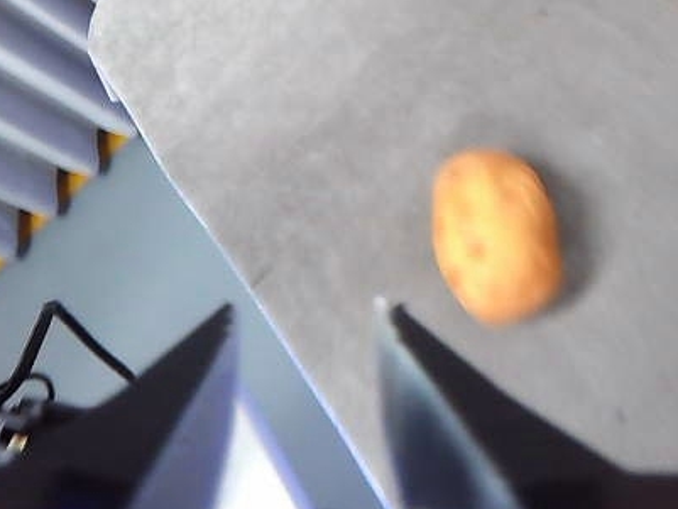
1. Moving the potato away from the photo's centre by pulling: which side is the puller on, left or right?
(A) left (B) right
(B) right
2. Could the gripper sweep through the whole right half of the photo and hit the potato?
(A) yes (B) no
(A) yes
